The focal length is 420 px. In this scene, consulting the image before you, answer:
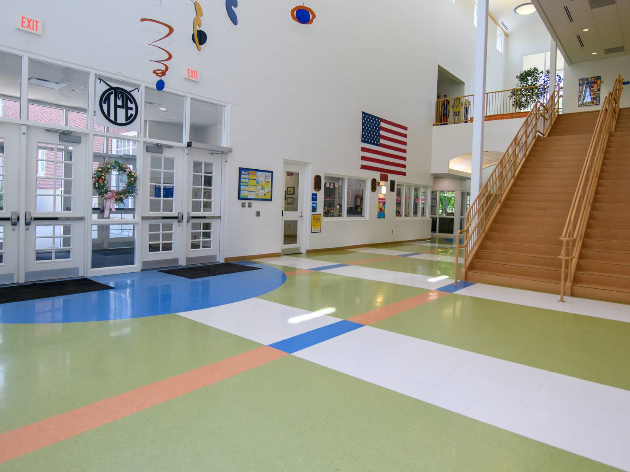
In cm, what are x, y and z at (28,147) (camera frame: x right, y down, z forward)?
(-386, -120, 579)

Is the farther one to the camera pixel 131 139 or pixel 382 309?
pixel 131 139

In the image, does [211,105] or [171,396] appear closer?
[171,396]

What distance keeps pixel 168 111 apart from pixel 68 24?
1.88 meters

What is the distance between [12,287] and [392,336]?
4929 millimetres

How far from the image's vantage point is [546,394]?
2.83 m

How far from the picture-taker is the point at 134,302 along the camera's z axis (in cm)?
507

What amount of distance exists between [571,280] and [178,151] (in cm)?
663

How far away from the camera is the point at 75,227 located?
628 centimetres

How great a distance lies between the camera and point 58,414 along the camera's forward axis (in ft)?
8.18

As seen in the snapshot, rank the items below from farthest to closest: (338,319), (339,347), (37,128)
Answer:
1. (37,128)
2. (338,319)
3. (339,347)

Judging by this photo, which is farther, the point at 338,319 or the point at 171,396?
the point at 338,319

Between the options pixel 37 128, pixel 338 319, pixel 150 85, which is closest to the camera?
pixel 338 319

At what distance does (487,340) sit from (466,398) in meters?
1.37

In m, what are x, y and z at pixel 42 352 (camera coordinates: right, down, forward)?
(-2.17, 0.93, 3.45)

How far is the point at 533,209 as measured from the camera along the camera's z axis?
26.4ft

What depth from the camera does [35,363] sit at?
323 cm

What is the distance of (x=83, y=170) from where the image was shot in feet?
20.7

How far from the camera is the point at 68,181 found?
624 cm

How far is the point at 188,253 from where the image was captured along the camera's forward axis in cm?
778

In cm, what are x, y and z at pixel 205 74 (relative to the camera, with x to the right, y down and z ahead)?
(-197, -292, 761)

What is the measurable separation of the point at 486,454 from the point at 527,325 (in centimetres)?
271

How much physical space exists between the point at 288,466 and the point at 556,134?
465 inches
